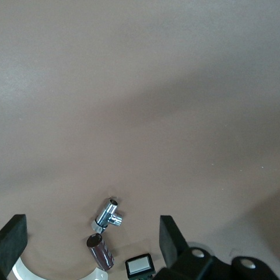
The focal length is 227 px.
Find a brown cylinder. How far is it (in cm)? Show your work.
Position in the image: (100, 251)
Opposite edges: (91, 235), (109, 269)
Apparent size = √((109 − 91)² + (269 − 235)²) = 38 px
Actual size ≈ 6.8 cm
Depth = focal length × actual size ÷ apparent size = 227 × 6.8 ÷ 38 = 40.6 cm
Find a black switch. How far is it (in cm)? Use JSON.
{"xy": [138, 266], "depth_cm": 40.9}
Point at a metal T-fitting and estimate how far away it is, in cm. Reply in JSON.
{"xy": [109, 214], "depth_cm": 36.7}
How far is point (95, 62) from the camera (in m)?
0.302
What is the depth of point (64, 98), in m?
0.317
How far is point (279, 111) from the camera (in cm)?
33.5
